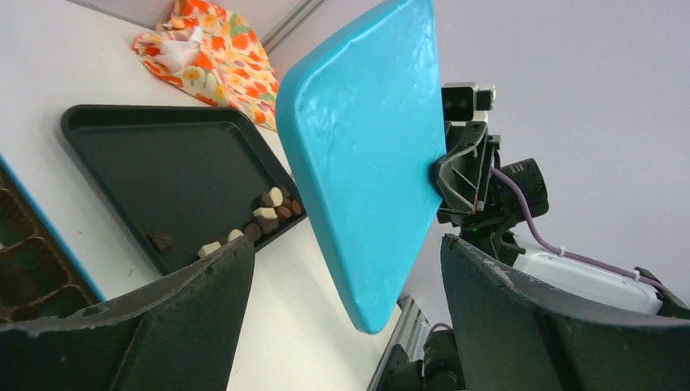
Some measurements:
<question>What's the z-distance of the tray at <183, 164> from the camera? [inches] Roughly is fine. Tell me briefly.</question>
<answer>Roughly 19 inches from the viewpoint.</answer>
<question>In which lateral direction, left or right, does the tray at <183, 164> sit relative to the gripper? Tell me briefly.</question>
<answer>The answer is left.</answer>
